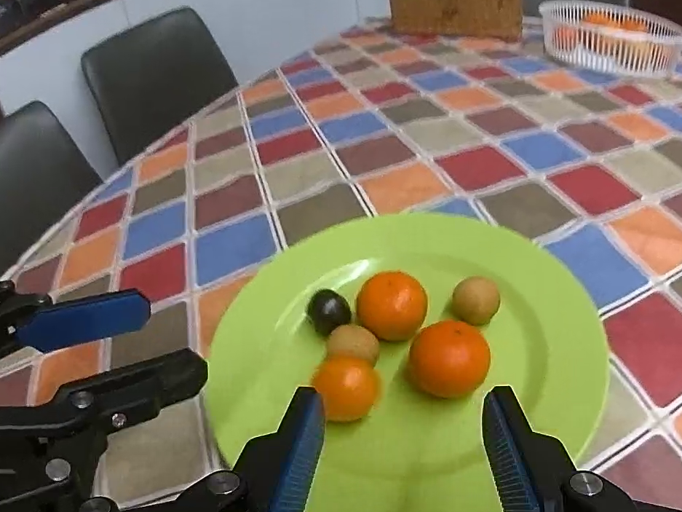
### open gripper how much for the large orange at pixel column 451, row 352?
Best guess: 3.9 cm.

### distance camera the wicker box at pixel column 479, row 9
That's 70.8 cm.

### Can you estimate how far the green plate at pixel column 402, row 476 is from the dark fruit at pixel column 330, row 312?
It comes to 9.9 cm.

